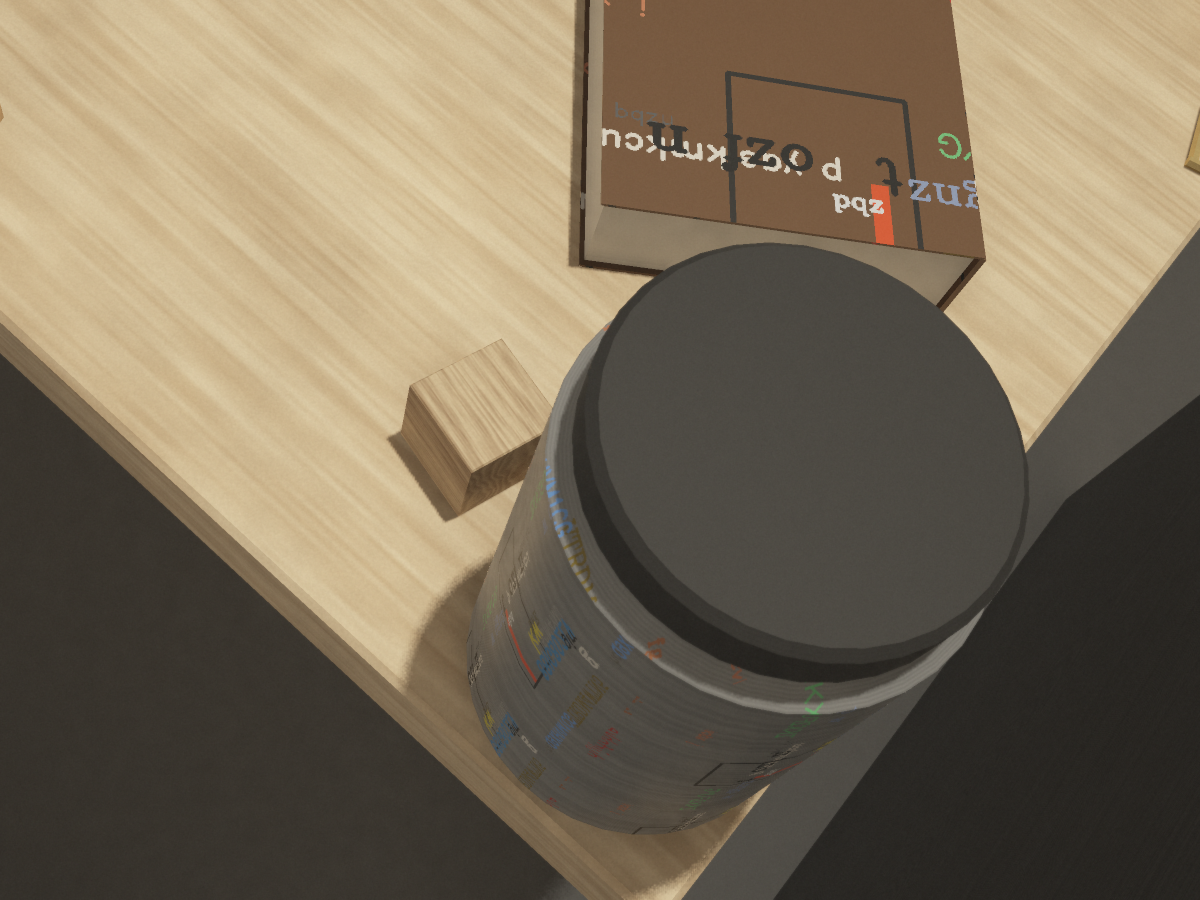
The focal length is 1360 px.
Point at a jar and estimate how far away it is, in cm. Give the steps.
Position in the image: (741, 535)
Edge pixels: (562, 383), (891, 700)
Size in pixels = √((891 − 562)² + (700 − 383)²) = 457 px
True size ≈ 8.2 cm
Depth = focal length × true size / size in pixels = 1360 × 8.2 / 457 = 24.4 cm
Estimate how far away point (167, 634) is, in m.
1.223
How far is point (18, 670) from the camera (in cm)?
118.2
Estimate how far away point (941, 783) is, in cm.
101.4
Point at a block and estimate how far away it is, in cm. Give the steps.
Position in the image: (476, 425)
Edge pixels: (421, 463), (535, 384)
Size in pixels = √((535 − 421)² + (463 − 384)²) = 139 px
True size ≈ 3.9 cm
Depth = focal length × true size / size in pixels = 1360 × 3.9 / 139 = 38.2 cm
